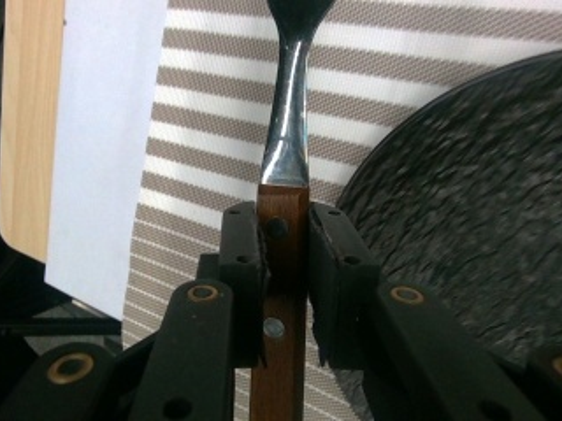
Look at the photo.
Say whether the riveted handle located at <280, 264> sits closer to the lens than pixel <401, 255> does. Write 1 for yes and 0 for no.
1

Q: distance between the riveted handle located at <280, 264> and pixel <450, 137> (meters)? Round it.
~0.11 meters.

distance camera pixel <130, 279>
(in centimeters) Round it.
~27 centimeters.

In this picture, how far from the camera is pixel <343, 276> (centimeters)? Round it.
~7 centimeters.

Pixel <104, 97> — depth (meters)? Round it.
~0.26 meters.

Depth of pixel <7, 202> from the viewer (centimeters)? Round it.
~34 centimeters.

